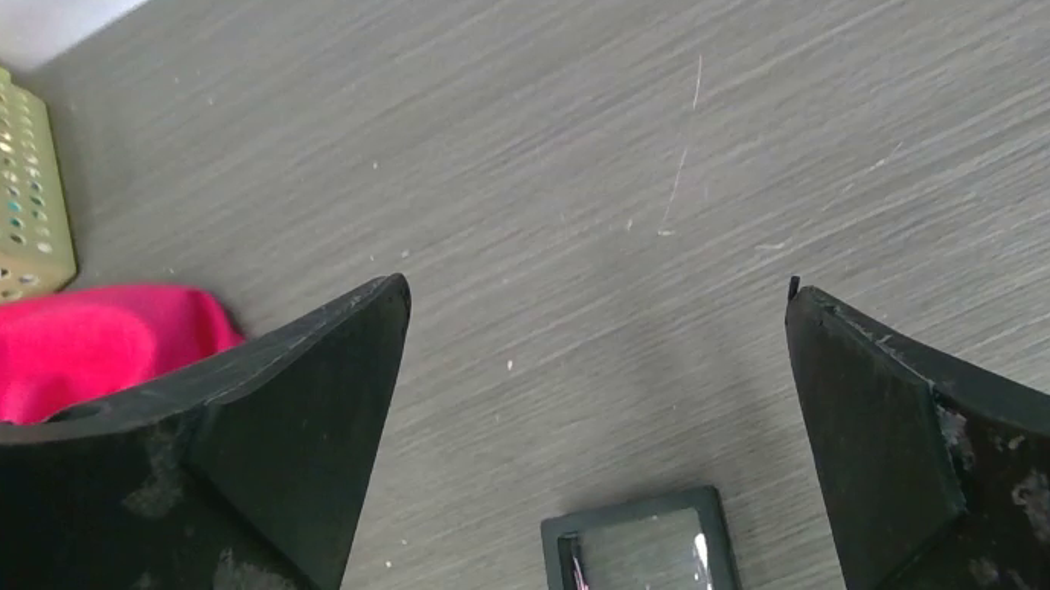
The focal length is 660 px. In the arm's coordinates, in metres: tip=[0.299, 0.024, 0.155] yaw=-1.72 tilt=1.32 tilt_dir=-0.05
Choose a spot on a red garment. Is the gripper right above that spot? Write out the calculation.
Red garment: pixel (78, 345)
Spot straight below the gripper: (725, 399)
Error right in the picture ≈ -0.328 m
Error up in the picture ≈ 0.036 m
Picture right, in the arm's axes = (cos(yaw), sin(yaw)) = (cos(-1.72), sin(-1.72)) = (-0.149, -0.989)
Picture up, in the arm's axes = (-sin(yaw), cos(yaw)) = (0.989, -0.149)
Move = error right × picture right + error up × picture up = -0.328 × (-0.149, -0.989) + 0.036 × (0.989, -0.149) = (0.084, 0.319) m
New position = tip + move = (0.299, 0.024) + (0.084, 0.319) = (0.383, 0.343) m
Length of the move = √(0.084² + 0.319²) = 0.330 m
Lined up (within 0.02 m)? 0.330 ≥ 0.02, so no
